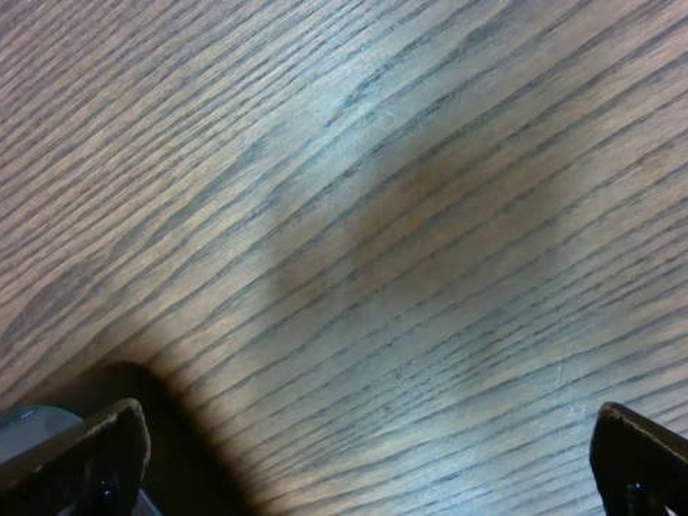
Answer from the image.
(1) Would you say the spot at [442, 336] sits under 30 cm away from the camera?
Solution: Yes.
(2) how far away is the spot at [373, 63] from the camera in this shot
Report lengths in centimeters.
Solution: 15 cm.
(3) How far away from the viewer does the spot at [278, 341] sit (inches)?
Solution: 7 in.
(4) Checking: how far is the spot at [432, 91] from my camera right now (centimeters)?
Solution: 15 cm.
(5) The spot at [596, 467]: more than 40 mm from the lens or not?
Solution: Yes.
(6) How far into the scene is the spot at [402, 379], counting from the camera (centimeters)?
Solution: 18 cm.
